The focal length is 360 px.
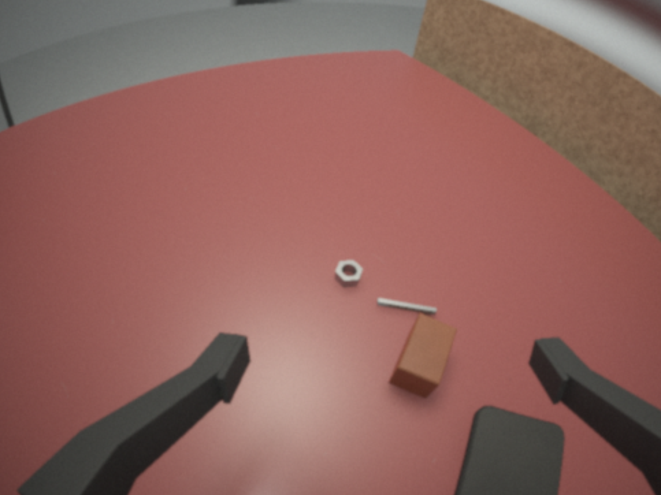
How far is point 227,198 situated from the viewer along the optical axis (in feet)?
1.124

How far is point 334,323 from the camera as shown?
0.265 m

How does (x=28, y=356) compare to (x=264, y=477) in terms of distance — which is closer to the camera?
(x=264, y=477)

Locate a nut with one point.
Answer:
(348, 268)

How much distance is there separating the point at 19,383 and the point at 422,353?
301mm

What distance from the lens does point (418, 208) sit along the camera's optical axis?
1.184 feet

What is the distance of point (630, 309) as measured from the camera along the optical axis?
29.2 centimetres

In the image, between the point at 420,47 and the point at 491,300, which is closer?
the point at 491,300

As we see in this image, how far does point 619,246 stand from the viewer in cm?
35.9

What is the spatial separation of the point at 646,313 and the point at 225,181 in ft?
1.593

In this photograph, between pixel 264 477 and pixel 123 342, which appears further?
pixel 123 342

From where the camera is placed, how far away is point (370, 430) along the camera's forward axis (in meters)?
0.213

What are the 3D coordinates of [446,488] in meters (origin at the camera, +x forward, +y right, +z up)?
(0.187, 0.069, -0.155)

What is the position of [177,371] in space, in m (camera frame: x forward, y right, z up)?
(0.226, -0.107, -0.085)

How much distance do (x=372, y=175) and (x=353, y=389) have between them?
23.7 centimetres

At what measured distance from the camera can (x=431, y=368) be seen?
214 mm

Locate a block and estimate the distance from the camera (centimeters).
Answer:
(423,356), 22.0 centimeters

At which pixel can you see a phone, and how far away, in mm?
[504,490], 177 mm

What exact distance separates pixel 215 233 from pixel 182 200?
59mm

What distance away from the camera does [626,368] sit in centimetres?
24.5
